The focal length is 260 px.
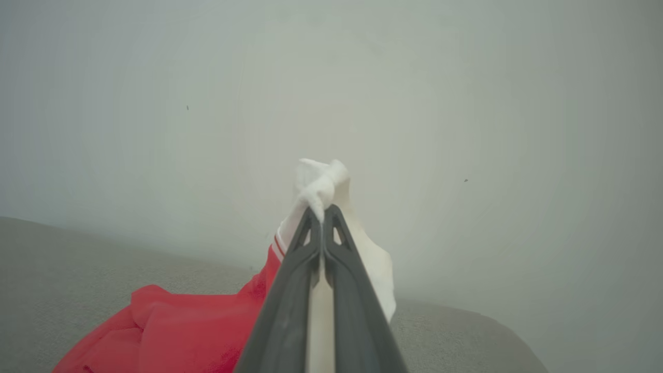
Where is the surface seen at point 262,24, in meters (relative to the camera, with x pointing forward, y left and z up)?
(0.471, 0.132, 0.345)

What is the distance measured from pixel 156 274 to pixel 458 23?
0.653 meters

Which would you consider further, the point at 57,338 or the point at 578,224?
the point at 578,224

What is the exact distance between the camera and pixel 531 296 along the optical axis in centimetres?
55.4

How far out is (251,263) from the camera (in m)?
0.605

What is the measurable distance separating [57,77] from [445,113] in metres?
0.848

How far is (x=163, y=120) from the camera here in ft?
1.755

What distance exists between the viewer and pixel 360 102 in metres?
0.489

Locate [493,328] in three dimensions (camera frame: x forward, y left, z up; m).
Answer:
(0.395, -0.256, -0.194)

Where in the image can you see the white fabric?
(321, 187)

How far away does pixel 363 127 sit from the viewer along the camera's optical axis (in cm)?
50.0

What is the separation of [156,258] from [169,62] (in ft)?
1.290

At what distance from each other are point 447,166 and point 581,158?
256 millimetres

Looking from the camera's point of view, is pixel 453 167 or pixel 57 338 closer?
pixel 57 338

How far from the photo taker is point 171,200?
584 millimetres

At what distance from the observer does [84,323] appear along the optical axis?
0.873 ft

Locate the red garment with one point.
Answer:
(181, 332)

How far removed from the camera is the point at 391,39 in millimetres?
456

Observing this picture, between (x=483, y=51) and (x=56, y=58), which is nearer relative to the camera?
(x=483, y=51)
